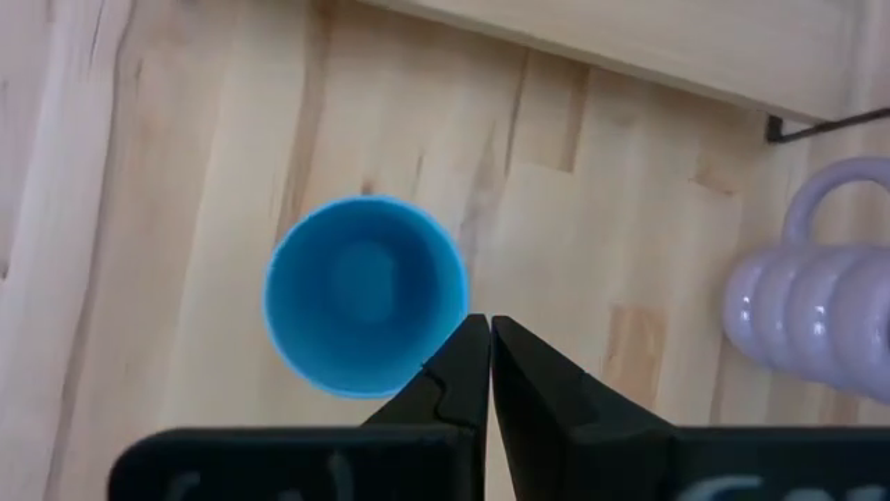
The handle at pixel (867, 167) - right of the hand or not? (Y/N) Y.
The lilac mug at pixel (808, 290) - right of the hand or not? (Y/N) Y.
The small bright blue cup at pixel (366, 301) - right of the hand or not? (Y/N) N.
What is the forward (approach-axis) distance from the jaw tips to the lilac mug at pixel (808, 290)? 13.5cm.
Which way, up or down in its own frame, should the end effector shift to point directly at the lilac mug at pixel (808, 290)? Down.
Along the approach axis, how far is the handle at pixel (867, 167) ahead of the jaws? 17.2cm.
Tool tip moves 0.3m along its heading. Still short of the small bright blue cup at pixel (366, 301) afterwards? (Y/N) N.
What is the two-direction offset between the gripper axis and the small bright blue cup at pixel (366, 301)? 6.2cm left; 6.7cm down.
